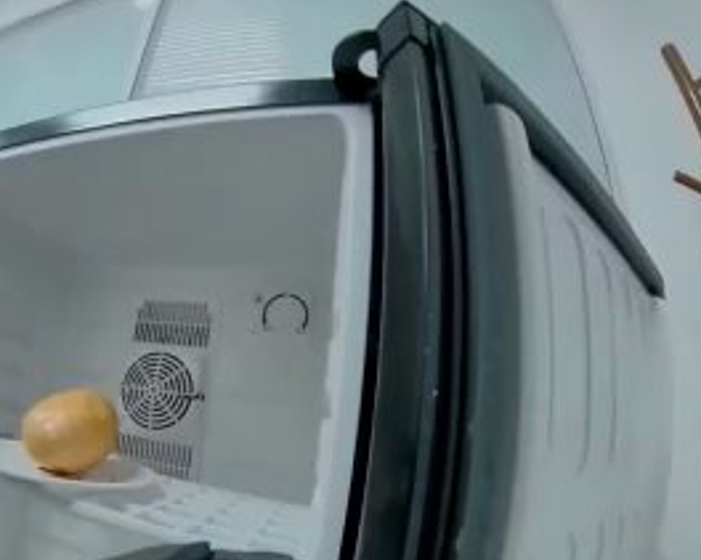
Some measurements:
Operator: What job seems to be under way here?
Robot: Something seems to be being put into or taken out of the open compartment.
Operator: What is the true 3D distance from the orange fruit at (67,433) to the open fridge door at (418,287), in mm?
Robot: 230 mm
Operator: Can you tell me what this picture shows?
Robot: It shows a tilted view into an open, nearly empty fridge or freezer compartment with a round yellow-orange item inside and a vented back wall.
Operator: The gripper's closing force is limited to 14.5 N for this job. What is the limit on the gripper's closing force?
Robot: 14.5 N
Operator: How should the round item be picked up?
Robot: Gently, gripping it around its sides
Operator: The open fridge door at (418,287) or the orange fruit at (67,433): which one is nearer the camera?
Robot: The open fridge door
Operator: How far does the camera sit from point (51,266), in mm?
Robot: 382 mm
